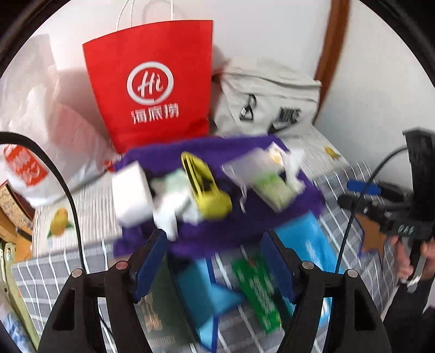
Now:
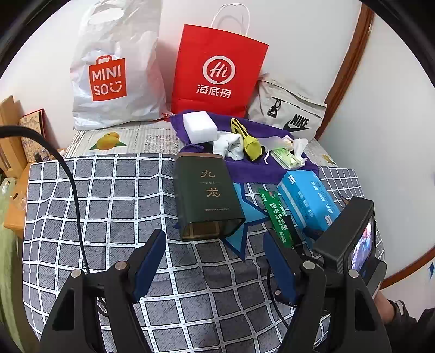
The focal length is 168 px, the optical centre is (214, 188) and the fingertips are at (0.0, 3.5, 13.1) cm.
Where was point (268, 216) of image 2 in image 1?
[246, 299]
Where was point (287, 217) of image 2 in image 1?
[274, 290]
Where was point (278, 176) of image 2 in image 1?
[262, 227]
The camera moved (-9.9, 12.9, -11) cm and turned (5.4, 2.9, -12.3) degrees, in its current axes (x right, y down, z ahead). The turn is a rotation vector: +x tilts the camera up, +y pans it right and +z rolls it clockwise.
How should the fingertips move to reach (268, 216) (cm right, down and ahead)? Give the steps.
In image 1: (246, 299)
Lens distortion: too large to triangulate
Depth by eye ≈ 29.6 cm
Right of the camera ≈ 10.0 cm
Down from the camera ≈ 5.2 cm
From the fingertips = (right, down, depth) − fingertips = (10.0, 5.2, 29.6) − (0.0, 3.5, 13.1) = (10.0, 1.7, 16.5) cm
Would the fingertips close on that exact spot? no
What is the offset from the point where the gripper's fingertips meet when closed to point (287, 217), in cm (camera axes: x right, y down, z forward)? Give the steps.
In image 1: (274, 290)
Lens distortion: too large to triangulate
Depth by eye ≈ 29.7 cm
Right of the camera ≈ 14.1 cm
Down from the camera ≈ 5.4 cm
From the fingertips = (right, down, depth) − fingertips = (14.1, 5.4, 29.7) − (0.0, 3.5, 13.1) = (14.1, 1.9, 16.6) cm
Would the fingertips close on that exact spot? no
